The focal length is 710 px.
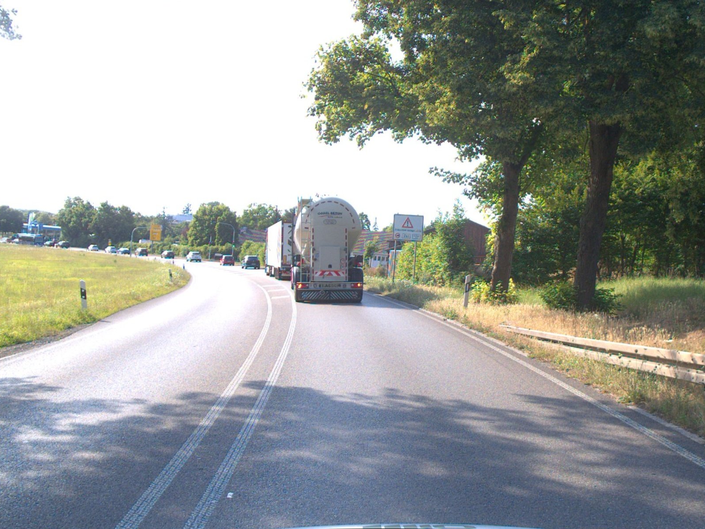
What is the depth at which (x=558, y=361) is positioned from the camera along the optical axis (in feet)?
35.2

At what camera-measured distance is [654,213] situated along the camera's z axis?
29.2 meters

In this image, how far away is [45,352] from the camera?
12.3 m

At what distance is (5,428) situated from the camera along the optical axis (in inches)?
261

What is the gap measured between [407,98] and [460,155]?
715cm

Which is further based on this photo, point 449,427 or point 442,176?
point 442,176

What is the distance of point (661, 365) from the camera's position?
26.5ft

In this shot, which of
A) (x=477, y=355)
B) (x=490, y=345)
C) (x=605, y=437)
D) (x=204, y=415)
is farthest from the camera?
(x=490, y=345)

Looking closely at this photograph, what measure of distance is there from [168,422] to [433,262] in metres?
31.4

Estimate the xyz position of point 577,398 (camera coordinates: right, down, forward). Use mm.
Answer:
(2569, 1460, 8044)

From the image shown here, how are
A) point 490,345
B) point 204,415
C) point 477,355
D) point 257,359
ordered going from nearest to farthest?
point 204,415 → point 257,359 → point 477,355 → point 490,345

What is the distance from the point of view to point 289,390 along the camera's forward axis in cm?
855

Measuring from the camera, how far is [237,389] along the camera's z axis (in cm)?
853

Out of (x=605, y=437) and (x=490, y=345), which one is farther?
(x=490, y=345)

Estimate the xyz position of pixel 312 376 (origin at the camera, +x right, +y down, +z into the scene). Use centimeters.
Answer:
(-54, 143, 960)

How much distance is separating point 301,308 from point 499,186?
749cm

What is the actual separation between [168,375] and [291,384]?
184cm

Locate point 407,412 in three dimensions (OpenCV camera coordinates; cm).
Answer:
(57, 144, 725)

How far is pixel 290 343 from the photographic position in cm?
1342

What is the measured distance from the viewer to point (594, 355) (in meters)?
10.4

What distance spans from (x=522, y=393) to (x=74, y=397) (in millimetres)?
5126

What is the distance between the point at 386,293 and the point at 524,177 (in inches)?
480
